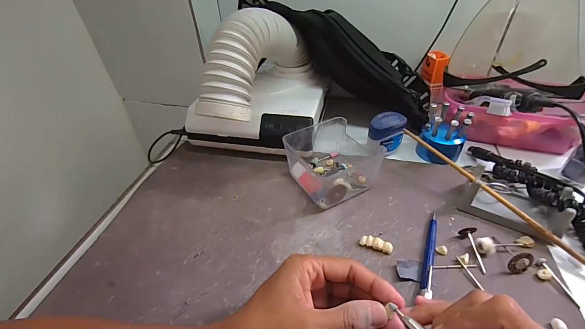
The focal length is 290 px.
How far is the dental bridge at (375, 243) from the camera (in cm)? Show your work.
Edge pixels: (359, 238), (393, 250)
Real span ≈ 3.7 cm
Span in the image = √((393 − 359)² + (250 − 238)²) = 36 px
Distance from the camera = focal length × real span / span in the image = 290 × 3.7 / 36 = 29.8 cm
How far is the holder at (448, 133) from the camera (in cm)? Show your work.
Edge pixels: (446, 102), (427, 161)
Real span ≈ 8.8 cm
Span in the image = √((446 − 427)² + (161 − 102)²) = 62 px
Distance from the camera = focal length × real span / span in the image = 290 × 8.8 / 62 = 41.2 cm
